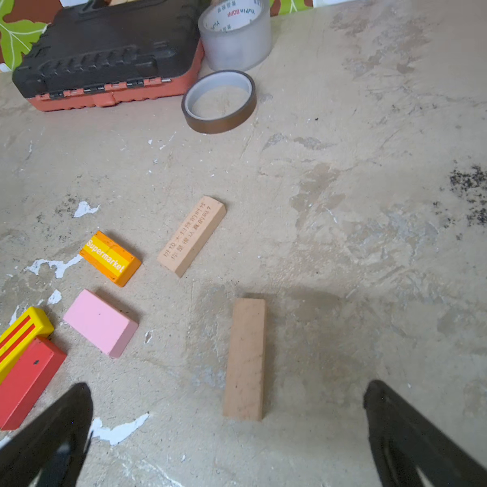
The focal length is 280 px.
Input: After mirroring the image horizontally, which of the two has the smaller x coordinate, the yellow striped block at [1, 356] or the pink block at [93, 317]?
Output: the pink block
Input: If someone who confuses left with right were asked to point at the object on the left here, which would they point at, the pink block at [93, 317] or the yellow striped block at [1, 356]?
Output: the pink block
